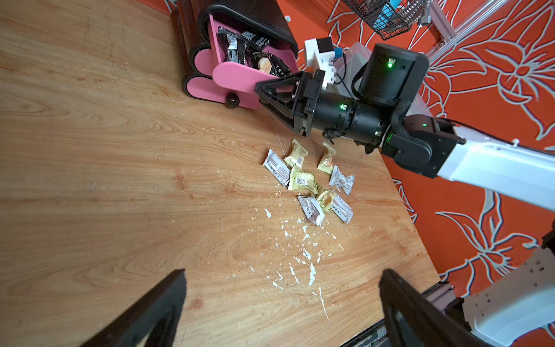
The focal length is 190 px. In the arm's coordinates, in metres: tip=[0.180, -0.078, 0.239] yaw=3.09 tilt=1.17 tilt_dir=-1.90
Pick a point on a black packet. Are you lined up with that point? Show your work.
Black packet: pixel (232, 40)
Where the gripper would land if it went straight down: (183, 301)
Gap right in the picture ≈ -0.046 m (measured parallel to the ground, though from here the point appears right of the landing spot)
Gap up in the picture ≈ 0.339 m
Picture right, in the arm's axes = (cos(yaw), sin(yaw)) = (cos(3.09), sin(3.09)) = (-0.999, 0.052)
Picture up, in the arm's axes = (-sin(yaw), cos(yaw)) = (-0.052, -0.999)
Move = gap right × picture right + gap up × picture up = -0.046 × (-0.999, 0.052) + 0.339 × (-0.052, -0.999) = (0.028, -0.341) m
New position = tip + move = (0.180, -0.078) + (0.028, -0.341) = (0.208, -0.419) m
Length of the move = √(0.028² + (-0.341)²) = 0.342 m
Lined up (within 0.02 m)? 0.342 ≥ 0.02, so no
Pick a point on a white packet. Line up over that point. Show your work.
White packet: pixel (274, 164)
Where the gripper would land if it went straight down: (183, 301)
Gap right in the picture ≈ 0.119 m
Gap up in the picture ≈ 0.239 m
Picture right, in the arm's axes = (cos(yaw), sin(yaw)) = (cos(3.09), sin(3.09)) = (-0.999, 0.052)
Picture up, in the arm's axes = (-sin(yaw), cos(yaw)) = (-0.052, -0.999)
Move = gap right × picture right + gap up × picture up = 0.119 × (-0.999, 0.052) + 0.239 × (-0.052, -0.999) = (-0.131, -0.233) m
New position = tip + move = (0.180, -0.078) + (-0.131, -0.233) = (0.049, -0.311) m
Length of the move = √((-0.131)² + (-0.233)²) = 0.267 m
Lined up before moving (within 0.02 m)? 0.267 ≥ 0.02, so no
